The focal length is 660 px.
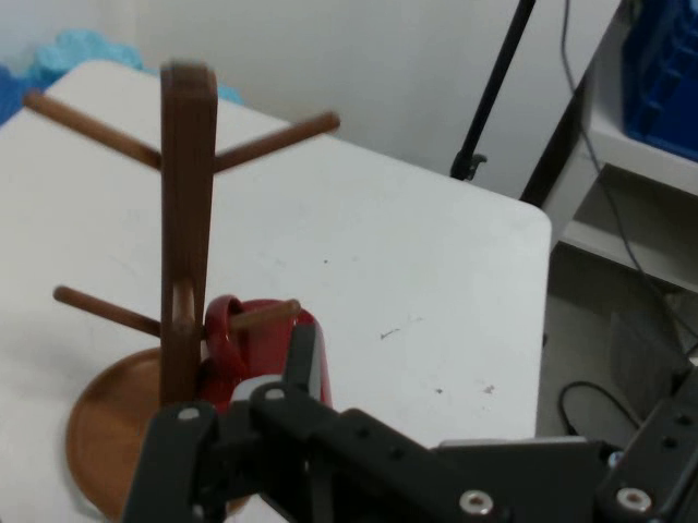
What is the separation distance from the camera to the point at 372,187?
2.447ft

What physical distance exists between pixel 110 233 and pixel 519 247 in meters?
0.425

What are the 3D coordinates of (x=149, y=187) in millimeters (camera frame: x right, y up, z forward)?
(-202, 74, 670)

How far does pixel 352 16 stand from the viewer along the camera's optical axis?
1.103 meters

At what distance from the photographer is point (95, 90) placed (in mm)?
757

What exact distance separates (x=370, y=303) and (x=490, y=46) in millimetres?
640

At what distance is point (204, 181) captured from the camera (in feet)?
0.987

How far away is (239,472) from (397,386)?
1.470 feet

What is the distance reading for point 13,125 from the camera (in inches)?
27.13

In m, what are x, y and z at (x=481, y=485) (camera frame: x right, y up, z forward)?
(0.020, -0.034, 0.099)

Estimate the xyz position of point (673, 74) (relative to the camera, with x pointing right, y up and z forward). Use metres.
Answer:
(0.504, 0.290, 1.036)

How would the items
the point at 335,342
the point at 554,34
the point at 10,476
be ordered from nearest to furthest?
the point at 10,476
the point at 335,342
the point at 554,34

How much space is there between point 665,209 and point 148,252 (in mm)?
1203

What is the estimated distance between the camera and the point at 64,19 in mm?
1015

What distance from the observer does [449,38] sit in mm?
1092

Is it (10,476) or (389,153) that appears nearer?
(10,476)

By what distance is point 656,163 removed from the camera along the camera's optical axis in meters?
1.127

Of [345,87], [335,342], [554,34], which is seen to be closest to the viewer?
[335,342]

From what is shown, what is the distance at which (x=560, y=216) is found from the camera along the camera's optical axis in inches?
49.18

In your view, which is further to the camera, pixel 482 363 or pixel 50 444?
pixel 482 363

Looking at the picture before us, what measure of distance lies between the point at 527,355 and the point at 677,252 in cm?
88.5

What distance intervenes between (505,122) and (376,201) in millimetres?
524
